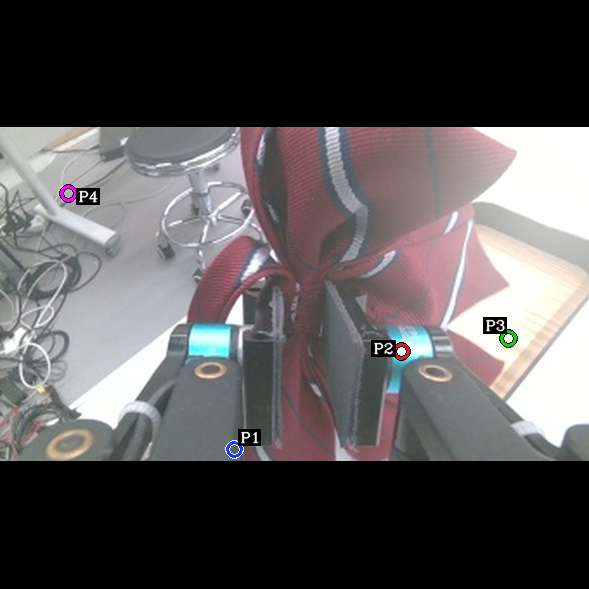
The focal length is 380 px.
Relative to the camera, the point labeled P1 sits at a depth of 0.052m.
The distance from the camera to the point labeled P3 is 0.233m.
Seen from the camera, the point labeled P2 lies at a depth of 0.080m.
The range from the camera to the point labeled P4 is 1.649m.
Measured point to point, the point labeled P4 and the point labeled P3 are 1.901m apart.
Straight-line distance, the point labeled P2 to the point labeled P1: 0.042m.
